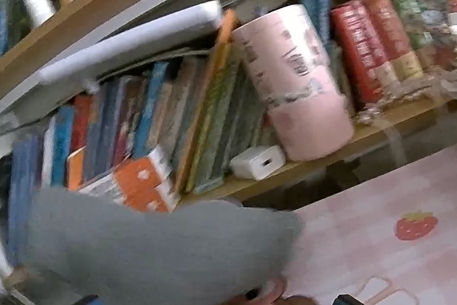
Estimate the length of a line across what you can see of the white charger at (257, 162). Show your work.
Physical size ≈ 6.3 cm
Edge pixels: (233, 173), (282, 151)
Apparent size = √((282 - 233)² + (173 - 151)²) = 54 px
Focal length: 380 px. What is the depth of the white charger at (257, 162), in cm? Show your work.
Distance from the camera = focal length × physical size / apparent size = 380 × 6.3 / 54 = 44.3 cm
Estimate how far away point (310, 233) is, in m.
0.34
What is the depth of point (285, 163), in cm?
42.6
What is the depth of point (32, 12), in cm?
40.4
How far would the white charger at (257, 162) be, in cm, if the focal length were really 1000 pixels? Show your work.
Distance from the camera = focal length × physical size / apparent size = 1000 × 6.3 / 54 = 116.7 cm
